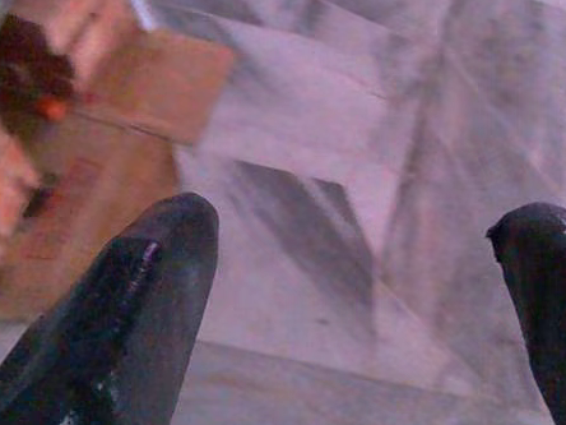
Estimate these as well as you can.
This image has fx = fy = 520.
**Question:** how much further is the point at (100, 221) than the point at (520, 292) from the cam
**Answer:** 0.767 m

**Question:** how much further is the point at (278, 107) than the point at (246, 368) from the cam
**Answer:** 0.183 m

**Question:** how much further is the point at (384, 51) than the point at (246, 292) from the cam
**Answer:** 0.225 m

